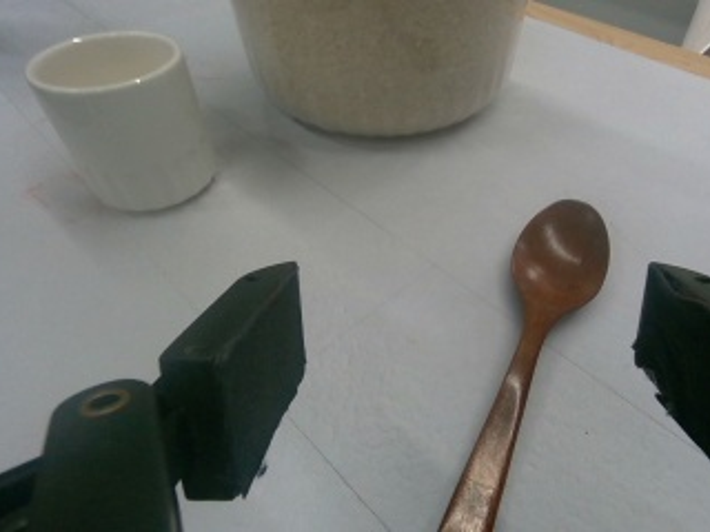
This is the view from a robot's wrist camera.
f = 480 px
Physically, the small white cup is about 3 in in length.
Taking depth into account, the small white cup at <116, 131> and the spoon at <560, 251> are 8 in apart.
